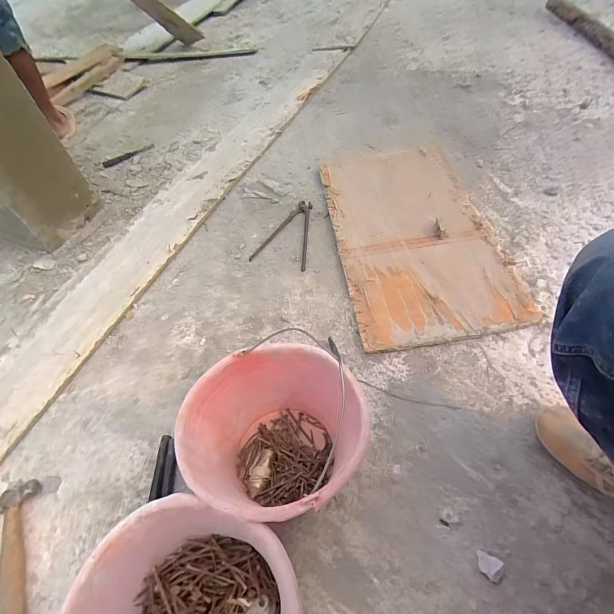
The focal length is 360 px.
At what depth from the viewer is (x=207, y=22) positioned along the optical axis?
1581 millimetres

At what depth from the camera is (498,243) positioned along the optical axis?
2.781 ft

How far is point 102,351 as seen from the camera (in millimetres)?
759

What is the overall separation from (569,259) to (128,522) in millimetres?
937

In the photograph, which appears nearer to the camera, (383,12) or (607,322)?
(607,322)

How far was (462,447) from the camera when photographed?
0.593 meters

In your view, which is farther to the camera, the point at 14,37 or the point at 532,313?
the point at 14,37

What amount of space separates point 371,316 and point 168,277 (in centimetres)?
49.1

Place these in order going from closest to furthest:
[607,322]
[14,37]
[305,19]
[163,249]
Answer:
1. [607,322]
2. [163,249]
3. [14,37]
4. [305,19]

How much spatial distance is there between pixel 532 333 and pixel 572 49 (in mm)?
1424

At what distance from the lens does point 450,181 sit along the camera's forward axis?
38.84 inches

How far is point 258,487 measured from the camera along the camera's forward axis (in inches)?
21.55

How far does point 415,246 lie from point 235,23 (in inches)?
62.13

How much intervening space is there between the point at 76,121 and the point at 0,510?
1.310 m

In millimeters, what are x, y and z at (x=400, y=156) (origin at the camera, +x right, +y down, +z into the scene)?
(276, -444, 1072)

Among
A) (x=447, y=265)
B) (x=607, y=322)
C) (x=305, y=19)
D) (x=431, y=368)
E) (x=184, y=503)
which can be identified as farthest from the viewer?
(x=305, y=19)

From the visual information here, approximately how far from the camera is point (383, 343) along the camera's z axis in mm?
702

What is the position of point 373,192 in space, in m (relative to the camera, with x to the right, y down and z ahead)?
(0.173, -0.301, 0.953)

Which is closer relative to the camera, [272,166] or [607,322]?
[607,322]

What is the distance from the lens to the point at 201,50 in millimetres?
1569

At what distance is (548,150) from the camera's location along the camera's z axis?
1.052 m

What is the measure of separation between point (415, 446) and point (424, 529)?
118 mm

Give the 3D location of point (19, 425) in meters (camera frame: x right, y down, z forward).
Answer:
(-0.527, 0.218, 0.667)
